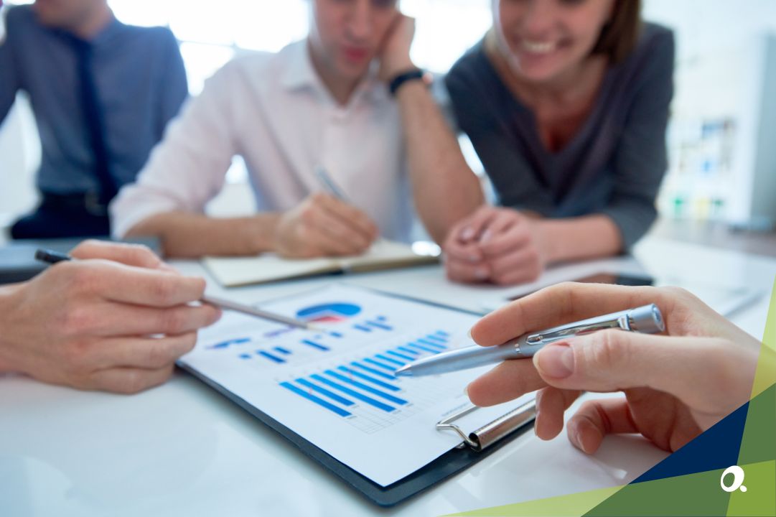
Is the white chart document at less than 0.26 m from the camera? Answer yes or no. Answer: No
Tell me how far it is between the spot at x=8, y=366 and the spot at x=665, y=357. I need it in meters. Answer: 0.409 m
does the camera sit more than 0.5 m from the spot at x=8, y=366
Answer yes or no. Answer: No
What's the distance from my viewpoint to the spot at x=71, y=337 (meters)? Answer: 0.354 m
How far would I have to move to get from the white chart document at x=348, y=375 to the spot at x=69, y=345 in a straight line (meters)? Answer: 0.184 m
